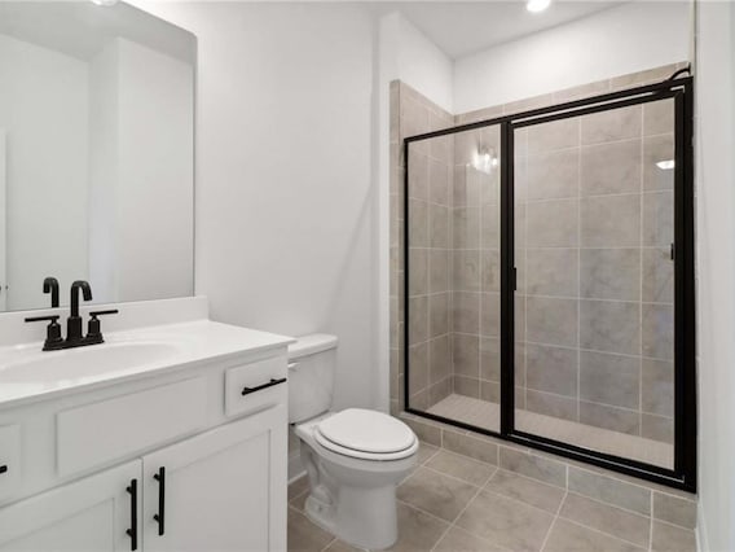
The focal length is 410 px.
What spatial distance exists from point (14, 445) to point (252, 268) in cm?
109

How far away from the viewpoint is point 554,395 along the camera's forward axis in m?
2.61

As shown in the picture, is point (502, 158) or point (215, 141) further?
point (502, 158)

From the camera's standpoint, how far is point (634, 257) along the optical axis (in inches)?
92.0

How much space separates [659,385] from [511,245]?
3.78 feet

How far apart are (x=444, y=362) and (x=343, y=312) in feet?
3.27

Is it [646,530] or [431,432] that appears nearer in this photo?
[646,530]

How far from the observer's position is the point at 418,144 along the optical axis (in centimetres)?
250

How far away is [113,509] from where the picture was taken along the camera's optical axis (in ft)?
2.93

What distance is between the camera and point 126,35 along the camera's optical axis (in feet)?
4.51

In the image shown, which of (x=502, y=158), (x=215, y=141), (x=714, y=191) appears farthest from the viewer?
(x=502, y=158)

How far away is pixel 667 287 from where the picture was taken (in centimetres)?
226

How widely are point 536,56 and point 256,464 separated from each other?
285cm

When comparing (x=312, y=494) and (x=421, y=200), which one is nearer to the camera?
(x=312, y=494)

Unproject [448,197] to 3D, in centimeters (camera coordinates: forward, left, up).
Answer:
(283, -55, 54)

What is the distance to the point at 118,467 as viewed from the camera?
0.89 metres

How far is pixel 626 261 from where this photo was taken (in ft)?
7.74

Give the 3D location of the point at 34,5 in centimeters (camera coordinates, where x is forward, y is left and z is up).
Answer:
(119, 98, 79)

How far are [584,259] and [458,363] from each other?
1.07 m

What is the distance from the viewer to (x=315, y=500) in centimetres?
174

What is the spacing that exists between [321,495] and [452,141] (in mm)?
2241

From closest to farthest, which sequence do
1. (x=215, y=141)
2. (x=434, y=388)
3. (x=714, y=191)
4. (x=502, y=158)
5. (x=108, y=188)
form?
(x=714, y=191)
(x=108, y=188)
(x=215, y=141)
(x=502, y=158)
(x=434, y=388)

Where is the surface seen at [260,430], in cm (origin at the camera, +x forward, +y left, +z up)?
(119, 31, -45)
